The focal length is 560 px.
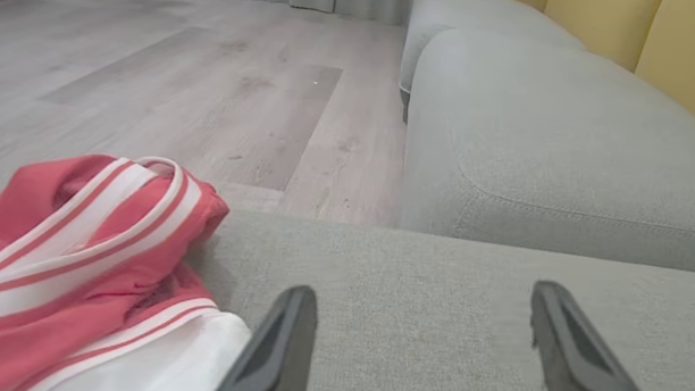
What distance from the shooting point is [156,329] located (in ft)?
0.848

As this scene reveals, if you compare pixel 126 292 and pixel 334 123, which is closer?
pixel 126 292

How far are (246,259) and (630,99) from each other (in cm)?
90.3

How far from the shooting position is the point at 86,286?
0.865 feet

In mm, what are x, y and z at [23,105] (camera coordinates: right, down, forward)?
(-835, -229, 1568)

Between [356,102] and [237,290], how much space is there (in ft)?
5.656

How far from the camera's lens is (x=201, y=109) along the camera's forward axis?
1.736 m

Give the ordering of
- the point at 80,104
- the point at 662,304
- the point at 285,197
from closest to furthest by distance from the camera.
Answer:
the point at 662,304
the point at 285,197
the point at 80,104

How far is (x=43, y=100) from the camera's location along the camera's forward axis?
63.85 inches

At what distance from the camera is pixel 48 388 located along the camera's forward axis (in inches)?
8.82

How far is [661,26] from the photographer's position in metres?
1.425

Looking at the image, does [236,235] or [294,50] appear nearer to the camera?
[236,235]

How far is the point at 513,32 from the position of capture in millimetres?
1663

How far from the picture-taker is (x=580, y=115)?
2.747 ft

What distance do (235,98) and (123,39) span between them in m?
0.745

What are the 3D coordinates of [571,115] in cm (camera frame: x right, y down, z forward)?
(34.3, -12.4, 83.2)

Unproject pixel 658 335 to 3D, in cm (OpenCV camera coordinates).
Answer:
(19.3, 8.7, 31.8)

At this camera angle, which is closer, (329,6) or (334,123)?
(334,123)

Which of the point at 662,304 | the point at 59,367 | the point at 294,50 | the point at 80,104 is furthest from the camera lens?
the point at 294,50

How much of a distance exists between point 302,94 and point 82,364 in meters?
1.827

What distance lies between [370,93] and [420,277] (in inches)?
72.21

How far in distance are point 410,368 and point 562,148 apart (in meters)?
0.510

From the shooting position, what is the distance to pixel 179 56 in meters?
2.237
